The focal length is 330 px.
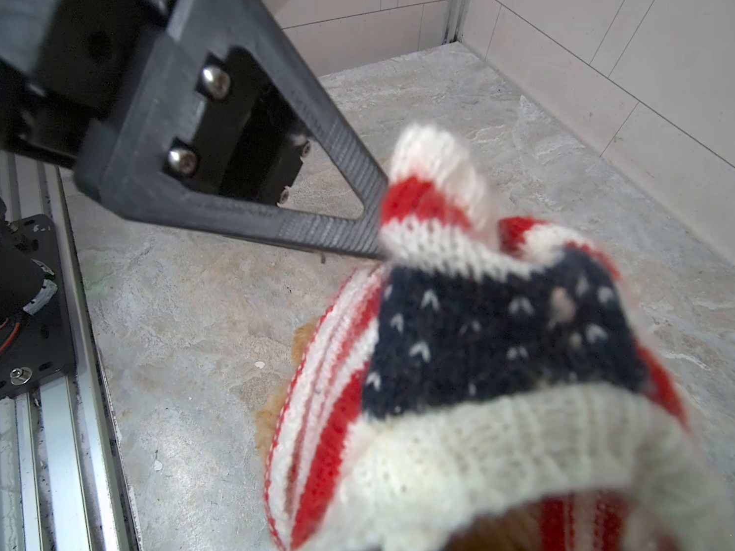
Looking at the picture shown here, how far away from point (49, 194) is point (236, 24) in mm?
500

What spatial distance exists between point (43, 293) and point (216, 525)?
27.7 centimetres

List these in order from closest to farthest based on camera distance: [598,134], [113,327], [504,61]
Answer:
1. [113,327]
2. [598,134]
3. [504,61]

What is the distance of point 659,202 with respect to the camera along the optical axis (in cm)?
49.8

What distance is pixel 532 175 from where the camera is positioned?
0.50 m

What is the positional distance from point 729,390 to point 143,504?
1.896 feet

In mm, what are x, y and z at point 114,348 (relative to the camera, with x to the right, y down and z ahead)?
(-248, 68, 339)

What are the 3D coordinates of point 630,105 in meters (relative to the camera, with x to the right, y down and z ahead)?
(0.393, -0.235, 0.496)

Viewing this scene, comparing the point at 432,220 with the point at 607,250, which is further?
the point at 607,250

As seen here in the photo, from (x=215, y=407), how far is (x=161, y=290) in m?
0.14

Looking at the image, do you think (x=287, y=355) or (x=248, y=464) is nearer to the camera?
(x=248, y=464)

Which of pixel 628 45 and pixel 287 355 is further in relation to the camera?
pixel 628 45

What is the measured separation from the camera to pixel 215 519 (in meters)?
0.26

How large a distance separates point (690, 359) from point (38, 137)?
52.6cm

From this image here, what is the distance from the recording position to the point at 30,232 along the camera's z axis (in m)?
0.40

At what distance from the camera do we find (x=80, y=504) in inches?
10.48

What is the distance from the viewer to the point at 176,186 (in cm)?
9.7

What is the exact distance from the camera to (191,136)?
0.10 metres

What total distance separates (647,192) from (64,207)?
0.81 meters

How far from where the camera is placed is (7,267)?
321 millimetres

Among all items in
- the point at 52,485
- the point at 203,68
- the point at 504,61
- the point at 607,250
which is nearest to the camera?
the point at 203,68

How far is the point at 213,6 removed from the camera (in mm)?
90

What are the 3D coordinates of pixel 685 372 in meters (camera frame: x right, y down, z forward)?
(0.347, 0.099, 0.339)
